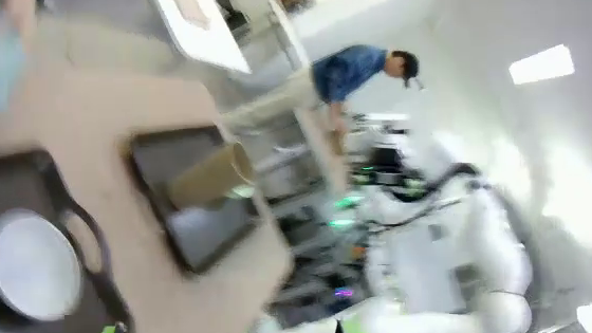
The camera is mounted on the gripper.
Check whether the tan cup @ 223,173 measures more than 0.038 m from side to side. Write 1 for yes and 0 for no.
1
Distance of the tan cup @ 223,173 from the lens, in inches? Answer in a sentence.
The tan cup @ 223,173 is at a depth of 25.6 in.
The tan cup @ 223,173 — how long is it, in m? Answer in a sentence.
Judging from the image, the tan cup @ 223,173 is about 0.163 m long.
